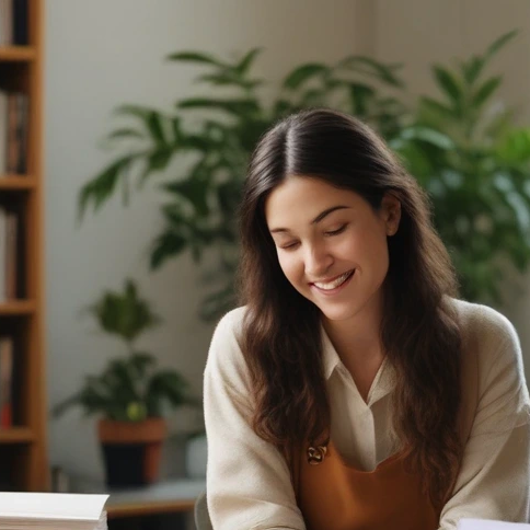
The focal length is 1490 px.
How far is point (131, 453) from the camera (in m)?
3.904
